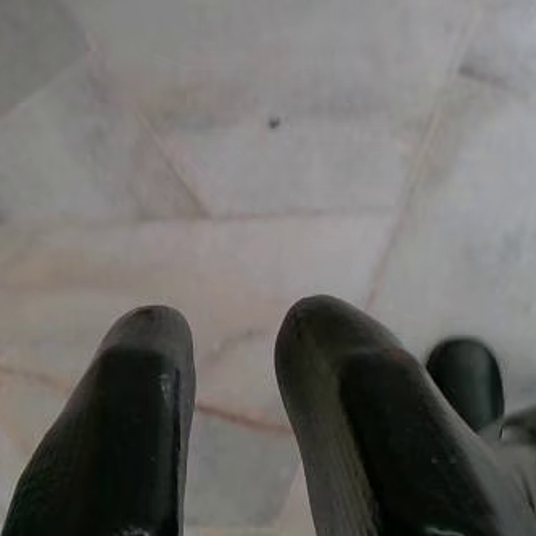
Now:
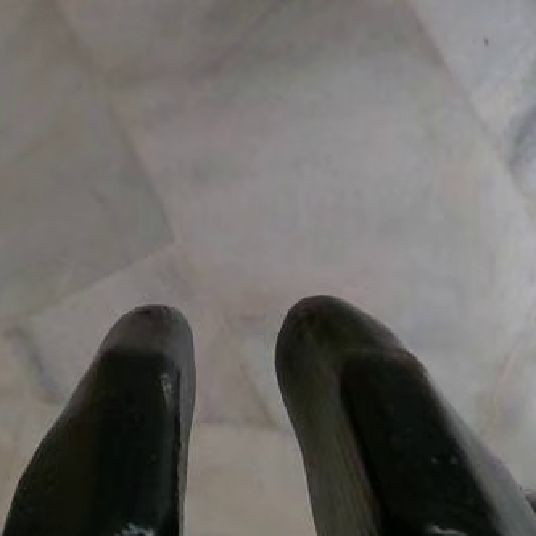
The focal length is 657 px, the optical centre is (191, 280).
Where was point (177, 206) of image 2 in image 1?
[89, 13]
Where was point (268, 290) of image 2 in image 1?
[185, 82]
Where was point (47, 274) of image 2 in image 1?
out of view
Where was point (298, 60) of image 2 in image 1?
out of view
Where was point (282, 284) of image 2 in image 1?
[199, 74]
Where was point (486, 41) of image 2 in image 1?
out of view
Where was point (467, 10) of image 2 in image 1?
out of view
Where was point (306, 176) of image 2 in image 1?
out of view
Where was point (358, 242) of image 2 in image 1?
[269, 20]
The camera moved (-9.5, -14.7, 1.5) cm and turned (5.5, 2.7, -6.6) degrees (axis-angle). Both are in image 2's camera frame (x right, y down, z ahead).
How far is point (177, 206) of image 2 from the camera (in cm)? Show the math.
Match in image 1: (89, 13)
Lens distortion: small
Without the rotation = (89, 13) rotated by (-5.5, -2.7, 6.6) degrees = (88, 71)
Parallax in y = 71 − 206 = -135 px
Pixels from centre = 71 − 280 = -209 px
Depth = (focal length × move down − pixels from centre × move ahead) / parallax = (657 × (-14.7) − (-209) × 1.5) / (-135) = (-9657.9 − (-313.5)) / (-135) = -9344.4 / (-135) = 69.2 cm
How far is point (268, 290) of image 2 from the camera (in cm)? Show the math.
Match in image 1: (185, 82)
Lens distortion: small
Without the rotation = (185, 82) rotated by (-5.5, -2.7, 6.6) degrees = (173, 148)
Parallax in y = 148 − 290 = -142 px
Pixels from centre = 148 − 280 = -132 px
Depth = (focal length × move down − pixels from centre × move ahead) / parallax = (657 × (-14.7) − (-132) × 1.5) / (-142) = (-9657.9 − (-198)) / (-142) = -9459.9 / (-142) = 66.6 cm
